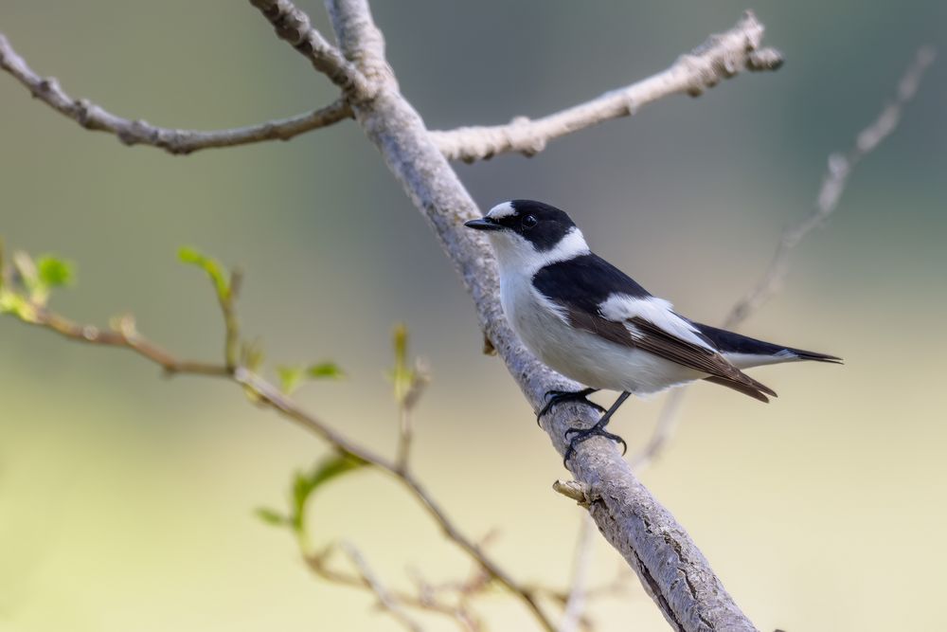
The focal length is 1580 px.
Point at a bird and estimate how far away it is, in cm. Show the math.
Location: (606, 319)
Endpoints: (464, 223), (768, 399)
Apparent span = sqrt((768 - 464)^2 + (399 - 223)^2) = 351 px
Physical span ≈ 11.3 cm
Depth = focal length * physical span / apparent span = 1580 * 11.3 / 351 = 50.9 cm
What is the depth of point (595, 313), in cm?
50.6
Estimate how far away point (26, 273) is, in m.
0.429
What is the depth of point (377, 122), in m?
0.495
